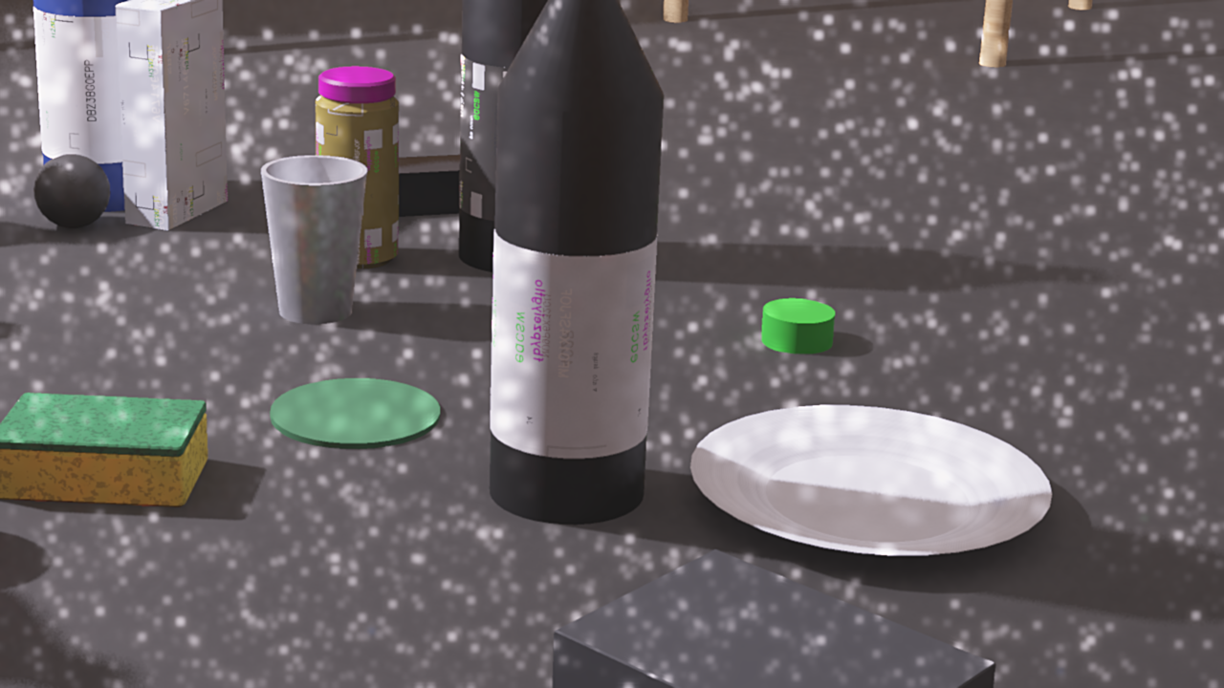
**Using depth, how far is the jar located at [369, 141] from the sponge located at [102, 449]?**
1.4 feet

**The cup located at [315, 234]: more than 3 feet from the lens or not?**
yes

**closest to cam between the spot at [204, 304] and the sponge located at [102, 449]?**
the sponge located at [102, 449]

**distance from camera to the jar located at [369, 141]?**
4.9 feet

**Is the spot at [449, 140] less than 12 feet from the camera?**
yes

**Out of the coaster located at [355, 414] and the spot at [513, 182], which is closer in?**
the spot at [513, 182]

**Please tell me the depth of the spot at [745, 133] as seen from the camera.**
6.4 feet

